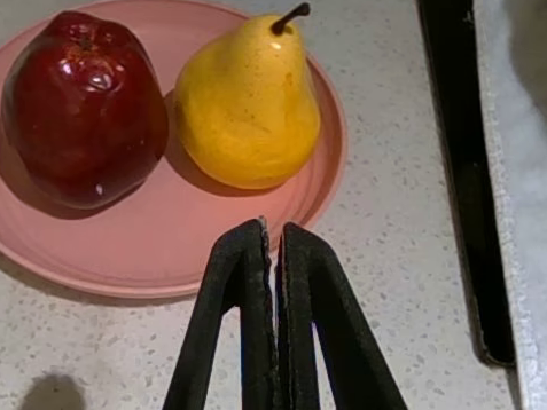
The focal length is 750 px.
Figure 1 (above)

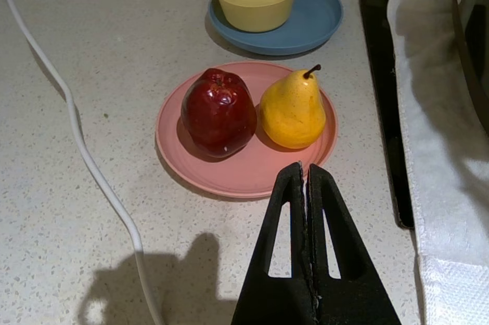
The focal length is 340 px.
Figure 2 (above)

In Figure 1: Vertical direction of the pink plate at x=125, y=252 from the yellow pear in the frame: down
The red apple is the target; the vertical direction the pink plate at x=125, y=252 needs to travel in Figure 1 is up.
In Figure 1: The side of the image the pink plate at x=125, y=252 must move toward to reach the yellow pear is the right.
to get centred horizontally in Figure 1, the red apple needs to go right.
